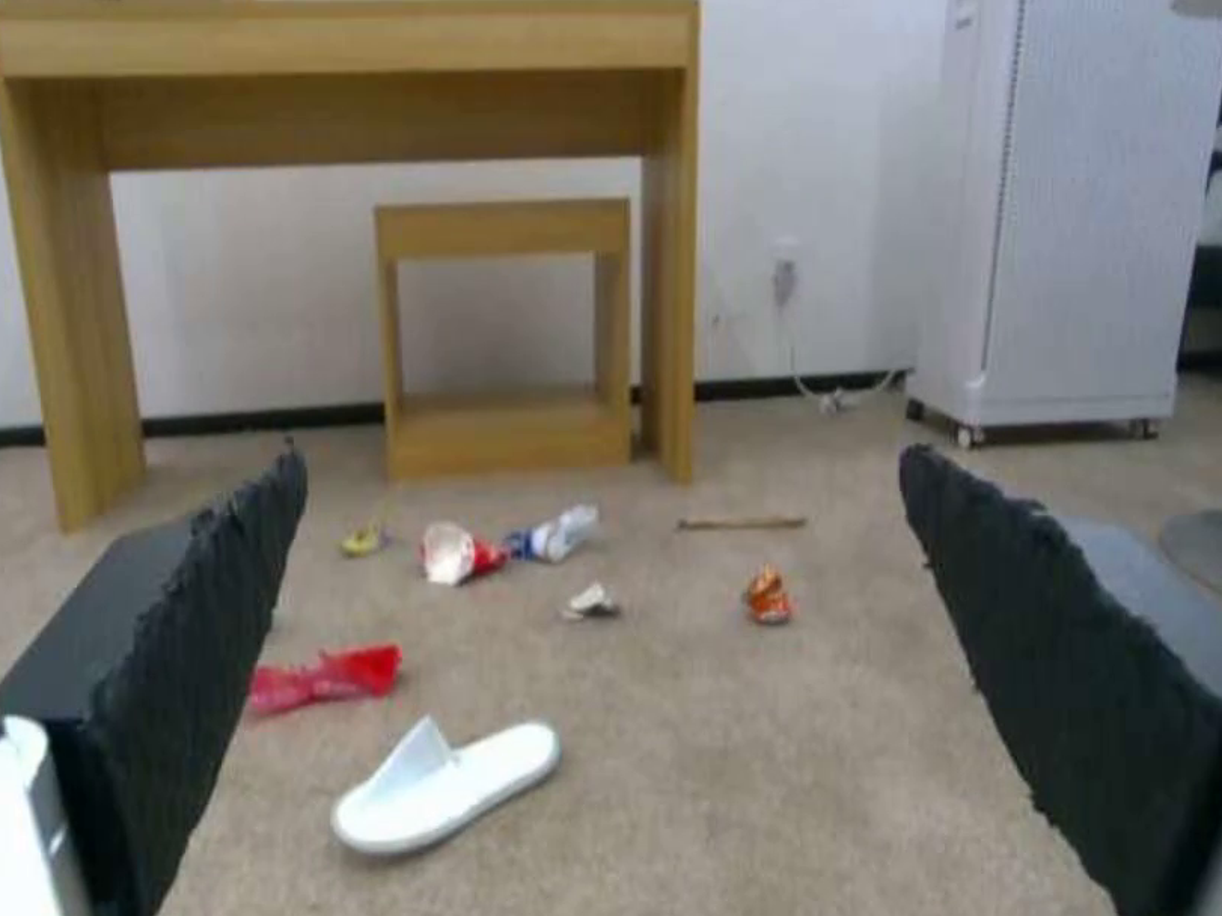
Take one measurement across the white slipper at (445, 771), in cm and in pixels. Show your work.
True size ≈ 24.2 cm
Edge pixels: (338, 836), (525, 723)
Apparent size = √((525 − 338)² + (836 − 723)²) = 218 px
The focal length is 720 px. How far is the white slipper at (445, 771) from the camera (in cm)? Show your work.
Depth = focal length × true size ÷ apparent size = 720 × 24.2 ÷ 218 = 79.9 cm
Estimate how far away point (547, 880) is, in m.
0.71
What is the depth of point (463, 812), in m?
0.77
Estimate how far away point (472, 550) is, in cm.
125.3
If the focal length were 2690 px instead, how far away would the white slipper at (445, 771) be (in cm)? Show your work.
Depth = focal length × true size ÷ apparent size = 2690 × 24.2 ÷ 218 = 298.6 cm
